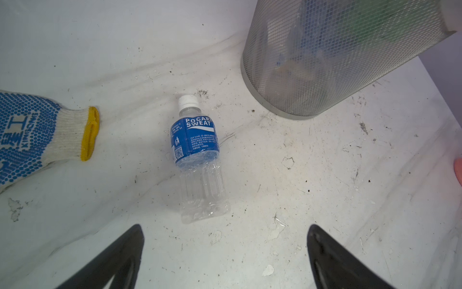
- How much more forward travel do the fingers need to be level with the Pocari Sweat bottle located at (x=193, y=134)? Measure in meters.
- In the pointing direction, the distance still to close between the jaws and the Pocari Sweat bottle located at (x=193, y=134) is 0.124 meters.
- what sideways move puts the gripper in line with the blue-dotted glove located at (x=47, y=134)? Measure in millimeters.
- The left/right displacement of the blue-dotted glove located at (x=47, y=134) relative to the tool tip is 238 millimeters to the left.
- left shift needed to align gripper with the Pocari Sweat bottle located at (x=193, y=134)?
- yes
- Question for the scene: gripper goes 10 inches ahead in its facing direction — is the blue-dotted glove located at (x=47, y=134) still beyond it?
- no
